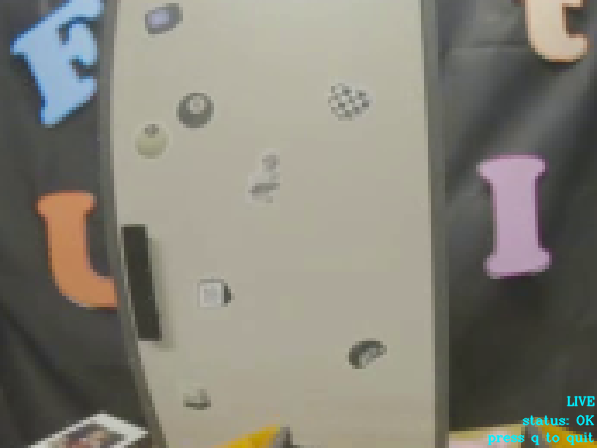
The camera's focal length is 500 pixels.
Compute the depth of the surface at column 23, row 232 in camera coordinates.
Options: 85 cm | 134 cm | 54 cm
134 cm
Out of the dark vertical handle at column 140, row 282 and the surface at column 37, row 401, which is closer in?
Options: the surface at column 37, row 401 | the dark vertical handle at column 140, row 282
the dark vertical handle at column 140, row 282
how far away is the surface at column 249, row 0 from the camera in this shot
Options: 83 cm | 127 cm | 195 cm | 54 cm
54 cm
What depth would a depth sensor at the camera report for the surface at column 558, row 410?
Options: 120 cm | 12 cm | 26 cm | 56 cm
120 cm
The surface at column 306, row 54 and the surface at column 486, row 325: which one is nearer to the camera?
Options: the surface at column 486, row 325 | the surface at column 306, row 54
the surface at column 306, row 54
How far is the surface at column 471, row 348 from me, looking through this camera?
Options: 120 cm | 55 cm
120 cm
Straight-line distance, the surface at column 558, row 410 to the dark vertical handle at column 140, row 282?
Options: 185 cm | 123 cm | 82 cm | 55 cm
123 cm
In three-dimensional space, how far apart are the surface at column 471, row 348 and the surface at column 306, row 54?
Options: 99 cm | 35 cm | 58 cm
99 cm
